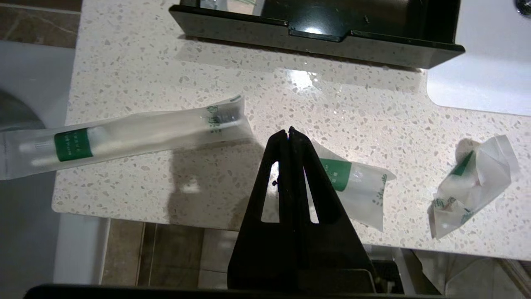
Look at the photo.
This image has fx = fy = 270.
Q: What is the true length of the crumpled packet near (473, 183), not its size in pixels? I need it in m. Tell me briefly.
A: 0.087 m.
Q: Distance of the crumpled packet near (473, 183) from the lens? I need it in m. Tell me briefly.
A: The depth is 0.217 m.
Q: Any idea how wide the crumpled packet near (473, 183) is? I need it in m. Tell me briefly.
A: The crumpled packet near (473, 183): about 0.041 m.
